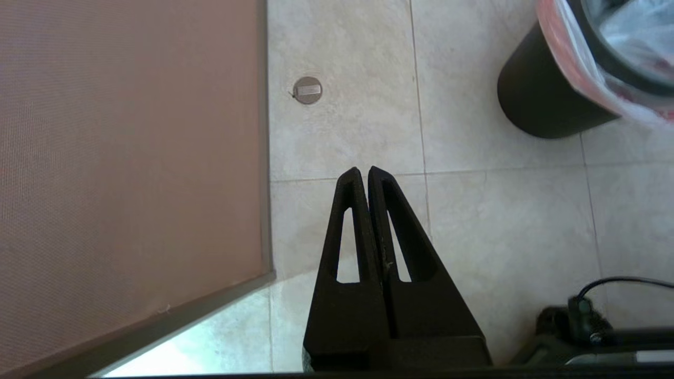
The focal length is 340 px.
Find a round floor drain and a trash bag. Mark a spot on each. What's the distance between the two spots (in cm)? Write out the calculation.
Round floor drain: at (307, 90), depth ≈ 69.9 cm
Trash bag: at (637, 22), depth ≈ 46.1 cm
Gap in the image plane ≈ 46.8 cm
Depth gap = 69.9 − 46.1 = 23.8 cm
Distance = √(gap in the image plane² + depth gap²) = √(46.8² + 23.8²) = 52.5 cm
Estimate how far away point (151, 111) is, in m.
0.319
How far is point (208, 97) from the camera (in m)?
0.444
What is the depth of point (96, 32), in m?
0.253
